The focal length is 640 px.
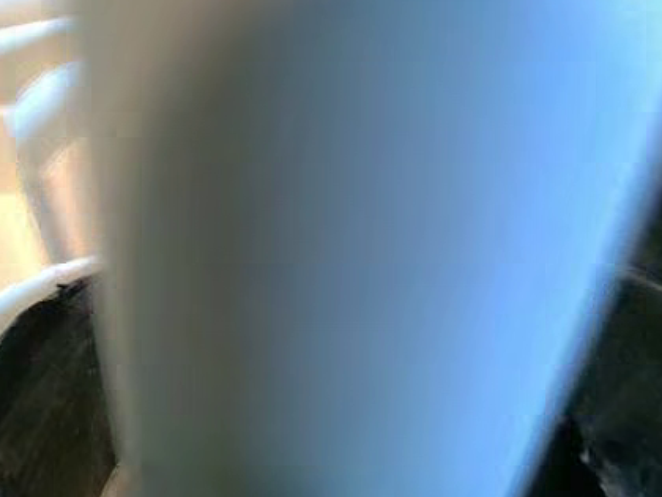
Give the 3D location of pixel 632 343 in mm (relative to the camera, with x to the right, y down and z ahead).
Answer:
(33, 10, 70)

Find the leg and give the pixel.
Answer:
(371,207)

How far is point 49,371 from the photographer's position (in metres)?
0.065

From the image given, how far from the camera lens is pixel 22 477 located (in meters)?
0.059

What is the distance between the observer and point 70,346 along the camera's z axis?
0.067 m

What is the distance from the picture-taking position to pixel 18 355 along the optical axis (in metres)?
0.066

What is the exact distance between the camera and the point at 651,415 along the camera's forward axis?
0.068m

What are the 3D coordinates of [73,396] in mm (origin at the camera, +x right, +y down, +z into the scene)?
(-27, 15, 65)

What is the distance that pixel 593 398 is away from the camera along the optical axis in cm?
7.3

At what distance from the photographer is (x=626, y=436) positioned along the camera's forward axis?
7.0 centimetres

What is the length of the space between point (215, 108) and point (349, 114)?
0.012m

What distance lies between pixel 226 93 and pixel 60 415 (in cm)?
3.7

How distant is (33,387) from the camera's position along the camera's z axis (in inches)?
2.49
